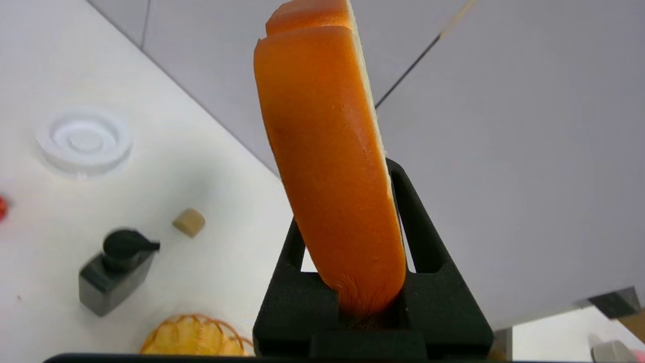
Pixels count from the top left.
What's the depth of the spot at (100, 26) in this frame? Roughly is fine. Answer: about 61 centimeters
The spot at (237, 28) further away than the spot at (42, 188)? Yes or no? Answer: yes
Estimate the distance from the camera to the spot at (607, 40). Roughly is fine. Answer: about 31 centimeters
